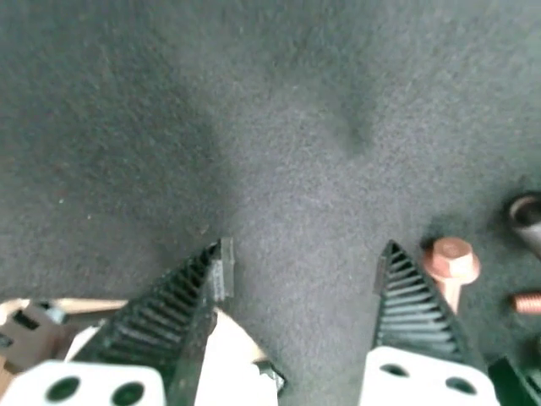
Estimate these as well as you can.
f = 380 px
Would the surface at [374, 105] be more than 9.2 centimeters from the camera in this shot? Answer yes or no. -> Yes.
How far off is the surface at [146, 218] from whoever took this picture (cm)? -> About 14 centimeters.
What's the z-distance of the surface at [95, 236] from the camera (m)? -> About 0.14 meters.
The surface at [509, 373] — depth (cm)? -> About 18 centimeters.
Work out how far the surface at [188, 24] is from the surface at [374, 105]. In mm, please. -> About 64 millimeters.
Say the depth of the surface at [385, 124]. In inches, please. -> About 5 inches.
